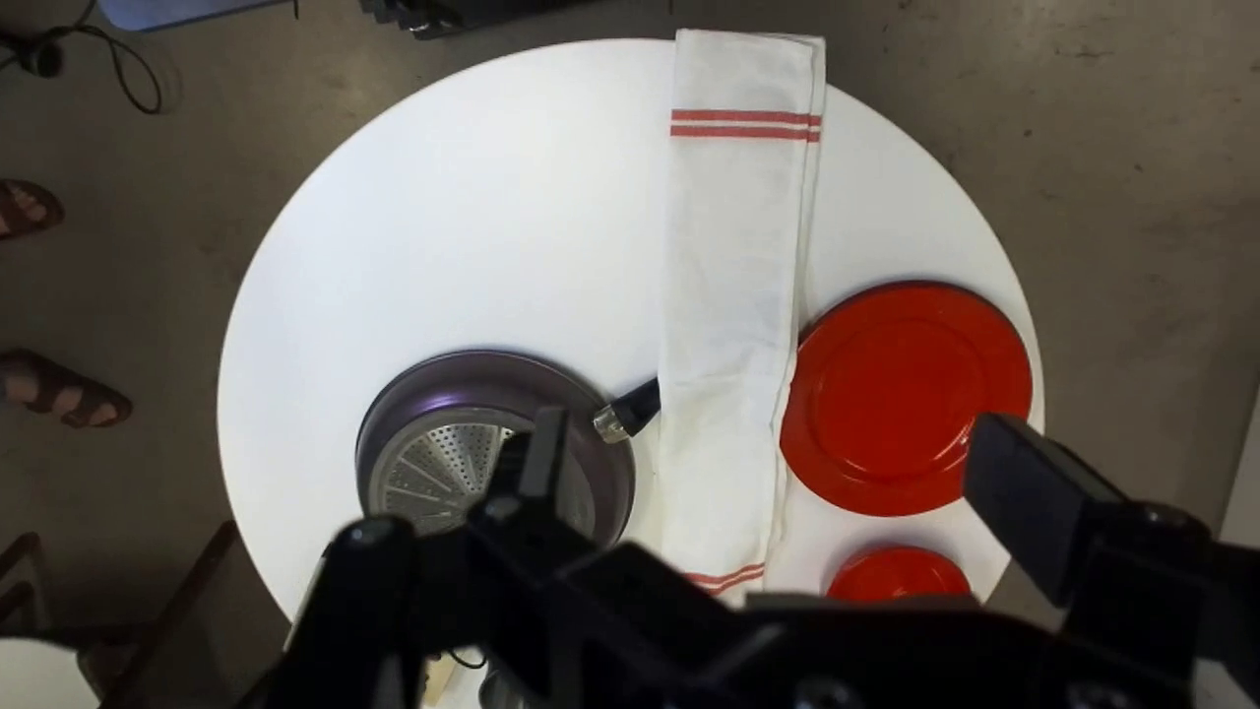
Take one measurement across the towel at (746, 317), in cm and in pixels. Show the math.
Physical size ≈ 13.6 cm
Edge pixels: (663, 312), (797, 321)
Size in the image = √((797 − 663)² + (321 − 312)²) = 134 px
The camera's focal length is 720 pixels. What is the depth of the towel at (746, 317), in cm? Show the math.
Distance = focal length × physical size ÷ size in the image = 720 × 13.6 ÷ 134 = 73.1 cm
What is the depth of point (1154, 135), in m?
1.378
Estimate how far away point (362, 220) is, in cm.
71.4
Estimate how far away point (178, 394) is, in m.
1.599
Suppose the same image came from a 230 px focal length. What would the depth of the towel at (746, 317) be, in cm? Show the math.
Distance = focal length × physical size ÷ size in the image = 230 × 13.6 ÷ 134 = 23.3 cm
